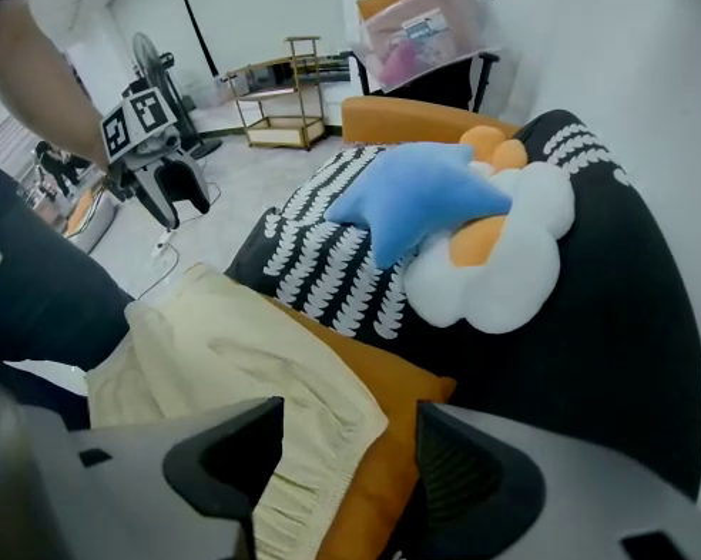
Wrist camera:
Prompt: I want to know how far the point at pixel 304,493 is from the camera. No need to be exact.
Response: Depth: 6 in.

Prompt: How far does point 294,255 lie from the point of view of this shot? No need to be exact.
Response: Roughly 18 in from the viewpoint.

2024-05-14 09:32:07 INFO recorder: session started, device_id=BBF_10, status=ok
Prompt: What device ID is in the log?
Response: The device ID in the log is BBF_10.

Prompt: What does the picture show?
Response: A gripper's-eye view of a room where a blue star-shaped pillow and a white flower-shaped cushion rest on black-and-white patterned fabric, with a pale yellow cloth in front and another hand-held gripper on the left.

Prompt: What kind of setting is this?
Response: An indoor room

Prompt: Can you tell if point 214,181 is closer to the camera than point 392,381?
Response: no

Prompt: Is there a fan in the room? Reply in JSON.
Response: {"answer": "yes"}

